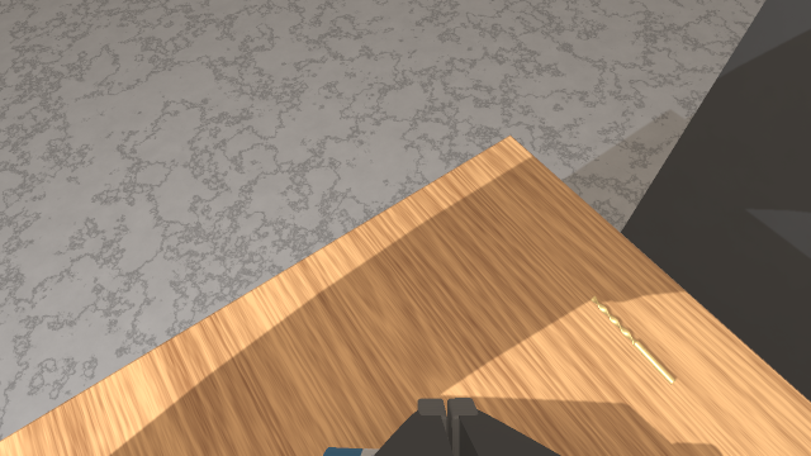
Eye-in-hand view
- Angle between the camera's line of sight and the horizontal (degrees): 58
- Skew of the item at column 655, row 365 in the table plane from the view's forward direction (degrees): 30
